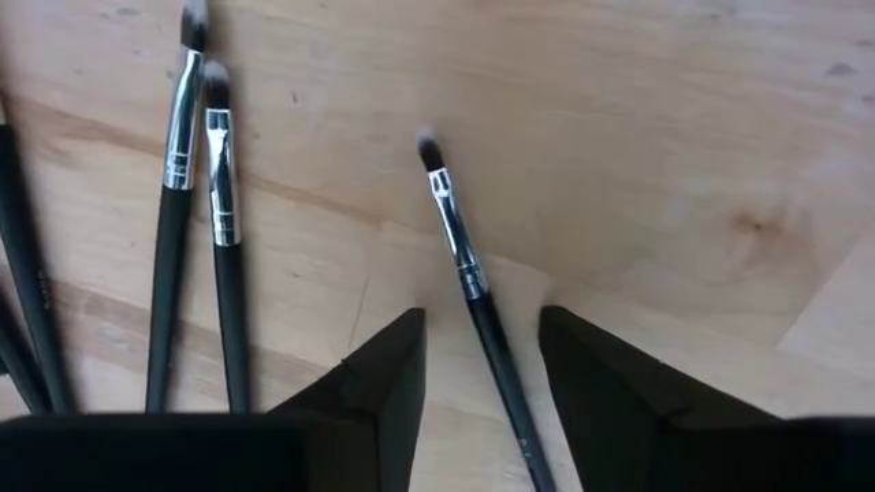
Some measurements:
### Quick question: if the gripper goes left, does it move away from the thin dark brush at pixel x=193, y=29? Format: JSON
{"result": false}

### In terms of horizontal position, does the gripper sit left of the black handle at pixel x=171, y=243? Format: JSON
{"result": false}

### Which way does the thin dark brush at pixel x=193, y=29 have to go in the picture to reach the black handle at pixel x=171, y=243? Up or down? Format: JSON
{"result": "down"}

